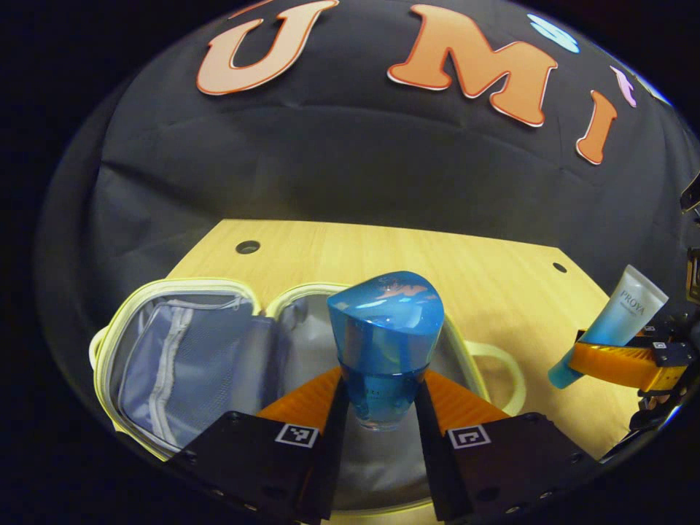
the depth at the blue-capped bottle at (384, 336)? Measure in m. Approximately 0.08 m.
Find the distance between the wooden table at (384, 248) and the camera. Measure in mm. Approximately 528 mm.
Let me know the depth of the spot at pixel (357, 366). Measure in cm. Approximately 10 cm.
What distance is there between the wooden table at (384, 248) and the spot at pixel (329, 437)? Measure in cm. Approximately 48 cm.
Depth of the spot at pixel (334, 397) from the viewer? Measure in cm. Approximately 10 cm.
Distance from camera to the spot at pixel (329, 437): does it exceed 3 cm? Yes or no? Yes.
